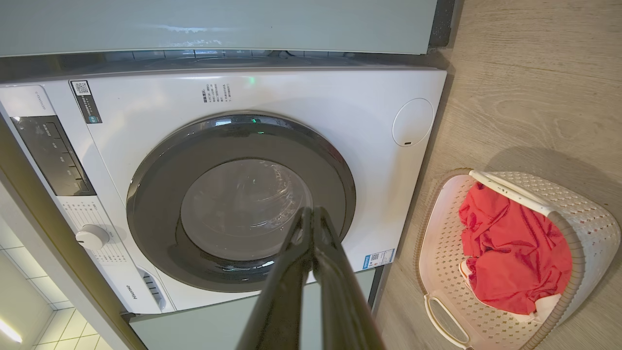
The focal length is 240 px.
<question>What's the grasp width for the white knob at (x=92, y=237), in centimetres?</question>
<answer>Looks like 5.6 centimetres.</answer>
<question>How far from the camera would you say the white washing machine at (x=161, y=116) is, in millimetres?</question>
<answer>Maybe 411 millimetres.</answer>
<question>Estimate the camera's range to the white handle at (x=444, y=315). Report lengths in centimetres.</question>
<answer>I'd estimate 45.7 centimetres.</answer>
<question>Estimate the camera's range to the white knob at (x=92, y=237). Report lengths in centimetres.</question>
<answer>It's 46.6 centimetres away.</answer>
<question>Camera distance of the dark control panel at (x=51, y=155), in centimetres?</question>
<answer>That's 40.0 centimetres.</answer>
